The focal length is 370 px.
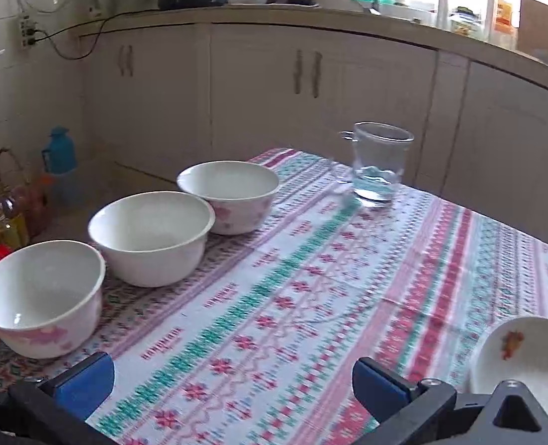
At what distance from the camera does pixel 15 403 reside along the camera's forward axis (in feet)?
0.23

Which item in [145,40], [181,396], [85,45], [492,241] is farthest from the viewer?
[85,45]

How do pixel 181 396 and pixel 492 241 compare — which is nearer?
pixel 181 396

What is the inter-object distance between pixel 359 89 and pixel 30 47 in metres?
1.42

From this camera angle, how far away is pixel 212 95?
1265 millimetres

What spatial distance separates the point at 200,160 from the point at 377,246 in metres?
1.13

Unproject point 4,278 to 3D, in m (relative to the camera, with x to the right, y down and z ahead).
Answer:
(-0.219, 0.039, 0.241)

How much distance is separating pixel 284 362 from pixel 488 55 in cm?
88.3

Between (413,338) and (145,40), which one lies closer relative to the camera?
(413,338)

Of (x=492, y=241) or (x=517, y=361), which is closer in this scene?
(x=517, y=361)

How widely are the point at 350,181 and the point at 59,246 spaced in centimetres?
41.4

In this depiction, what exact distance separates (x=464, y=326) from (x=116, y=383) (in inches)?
11.51

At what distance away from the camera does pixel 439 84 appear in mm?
870

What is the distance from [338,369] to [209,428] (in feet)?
0.33

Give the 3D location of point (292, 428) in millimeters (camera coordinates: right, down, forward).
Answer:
(14, 125, 203)

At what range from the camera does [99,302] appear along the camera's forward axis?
0.24 m

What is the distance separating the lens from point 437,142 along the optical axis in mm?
937

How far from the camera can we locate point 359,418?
0.21m

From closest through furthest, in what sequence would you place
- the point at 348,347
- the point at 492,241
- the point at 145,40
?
the point at 348,347 → the point at 492,241 → the point at 145,40

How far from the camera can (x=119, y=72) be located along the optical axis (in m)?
1.45

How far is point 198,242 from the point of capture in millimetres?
294

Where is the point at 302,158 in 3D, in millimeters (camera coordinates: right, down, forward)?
(49, -107, 616)

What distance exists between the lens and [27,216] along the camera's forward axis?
49.23 inches
